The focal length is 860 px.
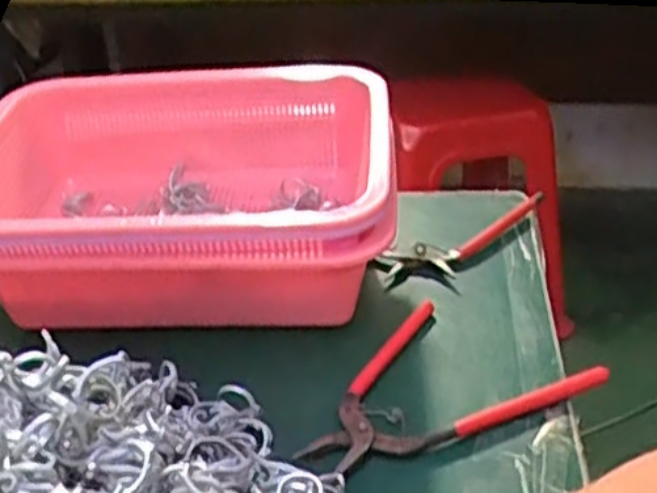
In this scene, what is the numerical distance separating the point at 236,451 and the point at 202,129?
10.66 inches

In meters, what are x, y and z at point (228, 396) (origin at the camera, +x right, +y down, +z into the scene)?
(-0.051, 0.077, 0.441)

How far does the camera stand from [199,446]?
40.7cm

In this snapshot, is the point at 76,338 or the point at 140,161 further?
the point at 140,161

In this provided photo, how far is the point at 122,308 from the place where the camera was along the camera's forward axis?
0.505 m

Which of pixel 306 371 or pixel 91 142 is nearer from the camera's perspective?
pixel 306 371

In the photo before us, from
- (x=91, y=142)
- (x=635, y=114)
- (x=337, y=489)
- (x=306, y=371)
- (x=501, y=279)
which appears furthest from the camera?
(x=635, y=114)

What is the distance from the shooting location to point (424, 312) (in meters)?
0.508

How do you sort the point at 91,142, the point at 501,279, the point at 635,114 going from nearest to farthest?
the point at 501,279
the point at 91,142
the point at 635,114

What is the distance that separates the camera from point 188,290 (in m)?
0.484

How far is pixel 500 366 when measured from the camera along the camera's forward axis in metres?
0.474

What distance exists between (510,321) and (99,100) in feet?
1.047

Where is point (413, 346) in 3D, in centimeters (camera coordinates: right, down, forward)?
(4.9, 5.7, 49.3)

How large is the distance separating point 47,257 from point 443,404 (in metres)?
0.229

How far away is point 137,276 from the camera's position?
0.474 m

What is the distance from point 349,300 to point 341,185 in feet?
0.341

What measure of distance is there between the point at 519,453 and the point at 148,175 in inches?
13.16

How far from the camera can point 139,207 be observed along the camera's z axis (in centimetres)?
58.8

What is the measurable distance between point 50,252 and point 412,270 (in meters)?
0.227

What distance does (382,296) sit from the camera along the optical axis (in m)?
0.532

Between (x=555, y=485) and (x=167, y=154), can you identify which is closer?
(x=555, y=485)

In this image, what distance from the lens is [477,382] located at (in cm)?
46.5

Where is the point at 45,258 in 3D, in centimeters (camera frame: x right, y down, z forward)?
(-15.6, 0.7, 46.9)
